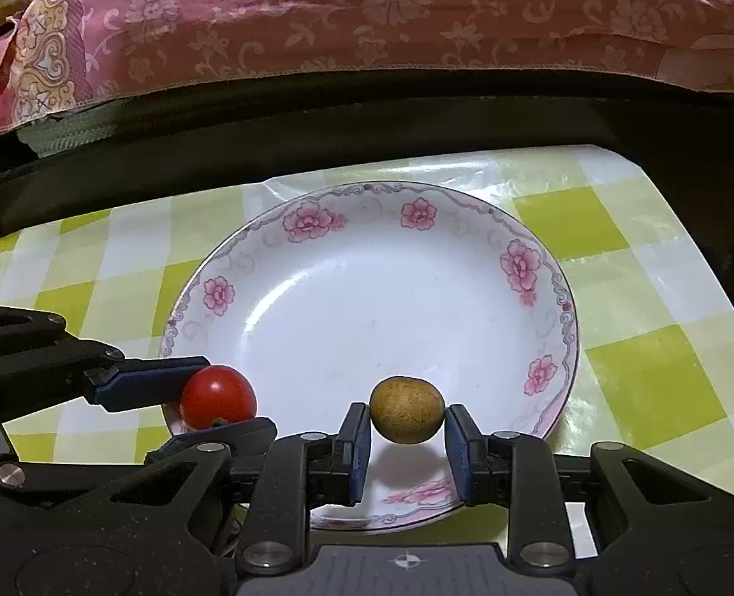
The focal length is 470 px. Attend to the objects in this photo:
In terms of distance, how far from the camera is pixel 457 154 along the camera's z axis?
30.0 cm

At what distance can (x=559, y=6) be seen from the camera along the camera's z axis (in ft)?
0.785

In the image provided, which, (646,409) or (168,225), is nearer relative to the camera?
(646,409)

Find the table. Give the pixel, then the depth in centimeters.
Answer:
[631,247], 23.7 centimeters

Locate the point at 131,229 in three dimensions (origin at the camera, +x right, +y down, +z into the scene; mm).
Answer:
(-169, -48, 306)

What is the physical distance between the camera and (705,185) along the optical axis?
31.1cm

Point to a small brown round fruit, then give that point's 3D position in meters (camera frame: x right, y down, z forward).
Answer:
[407,410], at (0.011, 0.032, 0.133)

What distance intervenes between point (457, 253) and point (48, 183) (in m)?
0.335

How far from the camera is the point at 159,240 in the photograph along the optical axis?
0.297 m

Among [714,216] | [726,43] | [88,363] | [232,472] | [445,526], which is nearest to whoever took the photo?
[232,472]

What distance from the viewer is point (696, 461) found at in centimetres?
15.6

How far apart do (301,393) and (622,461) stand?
0.152 m

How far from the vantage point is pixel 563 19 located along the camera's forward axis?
0.245 metres

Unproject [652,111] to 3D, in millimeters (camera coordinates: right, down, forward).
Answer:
(201, -135, 274)

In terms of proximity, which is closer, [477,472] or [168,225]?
[477,472]

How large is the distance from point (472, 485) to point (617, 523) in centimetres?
3.7

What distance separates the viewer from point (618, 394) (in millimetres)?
187

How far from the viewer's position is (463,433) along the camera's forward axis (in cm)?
11.2

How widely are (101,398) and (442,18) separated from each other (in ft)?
0.896
